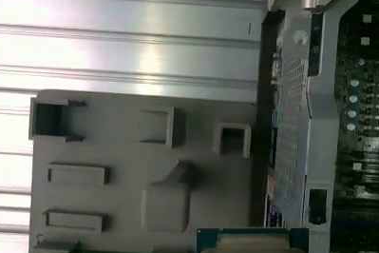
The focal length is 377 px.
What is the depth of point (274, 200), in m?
0.318
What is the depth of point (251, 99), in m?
0.376
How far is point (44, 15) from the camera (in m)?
0.367
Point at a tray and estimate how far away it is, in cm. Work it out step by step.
Position in the image: (118, 187)
Edge pixels: (30, 194), (248, 203)
Size in the image = √((248 − 30)² + (203 − 194)²) = 218 px
Real size ≈ 21.5 cm
Distance = focal length × real size / size in the image = 377 × 21.5 / 218 = 37.2 cm
